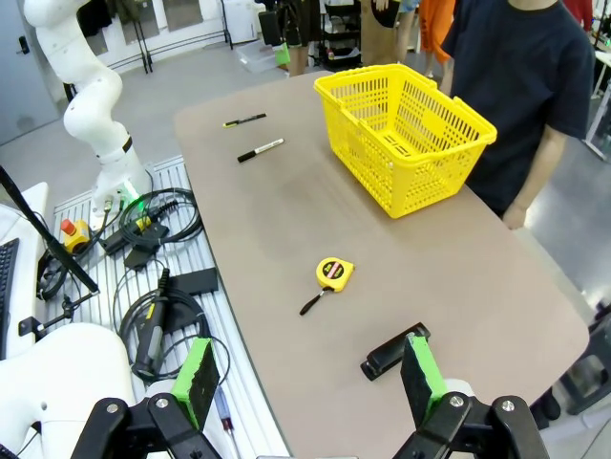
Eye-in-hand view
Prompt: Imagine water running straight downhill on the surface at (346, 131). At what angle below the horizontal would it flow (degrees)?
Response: 79

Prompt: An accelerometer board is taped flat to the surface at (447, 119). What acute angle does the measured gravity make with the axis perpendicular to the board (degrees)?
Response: 81

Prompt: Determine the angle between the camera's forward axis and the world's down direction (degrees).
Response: 40

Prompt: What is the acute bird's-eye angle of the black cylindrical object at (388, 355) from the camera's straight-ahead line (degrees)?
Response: 59

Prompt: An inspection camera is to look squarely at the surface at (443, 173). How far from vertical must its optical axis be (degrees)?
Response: 81

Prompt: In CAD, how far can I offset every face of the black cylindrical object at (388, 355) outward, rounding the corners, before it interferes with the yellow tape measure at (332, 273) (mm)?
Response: 128

